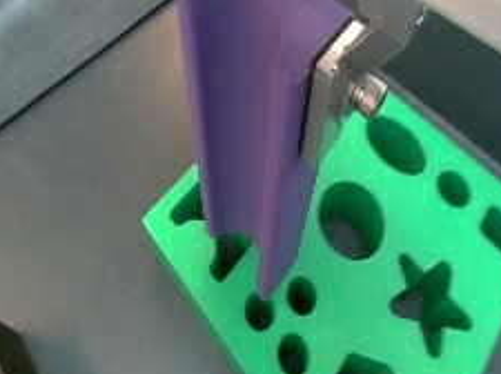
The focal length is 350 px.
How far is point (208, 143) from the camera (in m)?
0.167
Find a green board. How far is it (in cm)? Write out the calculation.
Pixel: (410, 270)
Endpoints: (234, 363), (500, 183)
Span in the image = √((500 − 234)² + (363 − 183)²) = 321 px
True span ≈ 24.5 cm
Distance from the camera = focal length × true span ÷ span in the image = 350 × 24.5 ÷ 321 = 26.7 cm
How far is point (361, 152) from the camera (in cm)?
30.4
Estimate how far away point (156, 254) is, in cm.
32.1
